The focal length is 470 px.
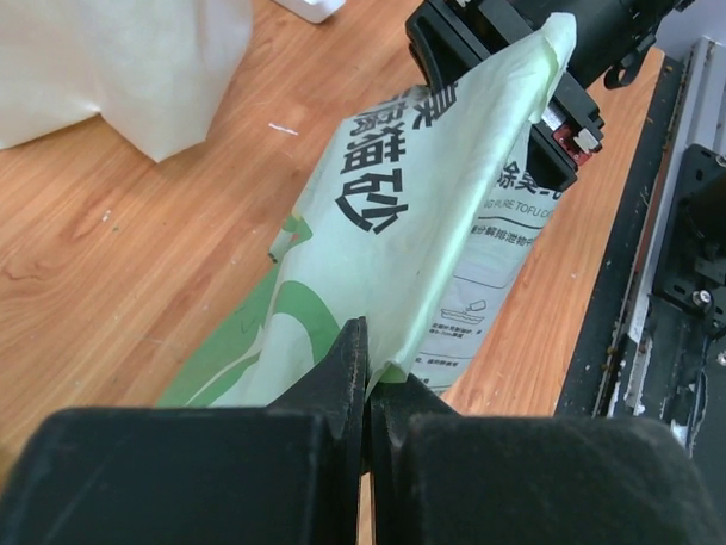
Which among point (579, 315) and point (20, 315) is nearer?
point (20, 315)

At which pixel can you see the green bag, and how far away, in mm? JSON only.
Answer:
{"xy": [386, 225], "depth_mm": 166}

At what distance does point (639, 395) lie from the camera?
0.349 m

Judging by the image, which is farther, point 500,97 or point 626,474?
point 500,97

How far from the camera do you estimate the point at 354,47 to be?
463 millimetres

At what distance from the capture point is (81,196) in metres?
0.343

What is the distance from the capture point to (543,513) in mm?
29

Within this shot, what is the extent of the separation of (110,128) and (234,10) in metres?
0.136

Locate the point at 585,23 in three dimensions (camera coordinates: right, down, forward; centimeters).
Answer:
(9.3, -10.3, 19.1)

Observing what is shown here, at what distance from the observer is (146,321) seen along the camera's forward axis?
0.311 m

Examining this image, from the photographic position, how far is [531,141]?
199mm

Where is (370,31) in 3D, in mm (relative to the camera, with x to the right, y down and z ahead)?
(7, -247, 478)

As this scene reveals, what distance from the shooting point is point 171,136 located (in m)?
0.327

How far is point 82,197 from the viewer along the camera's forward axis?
1.123ft

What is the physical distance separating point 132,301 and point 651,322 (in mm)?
402

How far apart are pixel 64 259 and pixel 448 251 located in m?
0.305

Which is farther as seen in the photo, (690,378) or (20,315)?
(690,378)

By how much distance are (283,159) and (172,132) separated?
9.2cm
